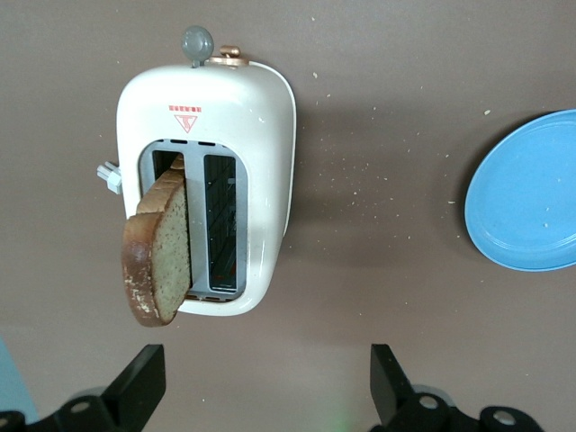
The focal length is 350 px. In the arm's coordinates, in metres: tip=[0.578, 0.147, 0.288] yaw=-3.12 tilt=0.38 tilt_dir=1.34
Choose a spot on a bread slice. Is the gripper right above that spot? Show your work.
Bread slice: pixel (162, 247)
Going straight down, the gripper lands at: (304, 164)
Error right in the image ≈ -0.088 m
Error up in the image ≈ 0.004 m
Image right, in the arm's axes = (cos(yaw), sin(yaw)) = (cos(-3.12), sin(-3.12)) = (-1.000, -0.022)
Image up, in the arm's axes = (-sin(yaw), cos(yaw)) = (0.022, -1.000)
Move = error right × image right + error up × image up = -0.088 × (-1.000, -0.022) + 0.004 × (0.022, -1.000) = (0.088, -0.002) m
Goal = tip + move = (0.578, 0.147) + (0.088, -0.002) = (0.666, 0.145) m
Distance to move = √(0.088² + (-0.002)²) = 0.088 m
Lined up (within 0.02 m)? 0.088 ≥ 0.02, so no
